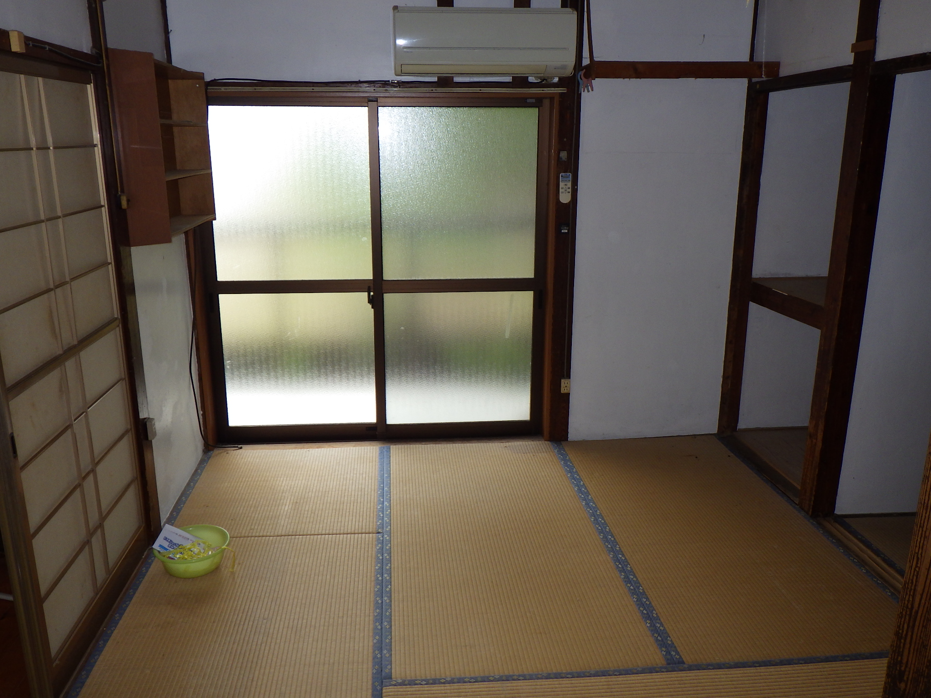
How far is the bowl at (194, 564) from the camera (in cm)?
275.6
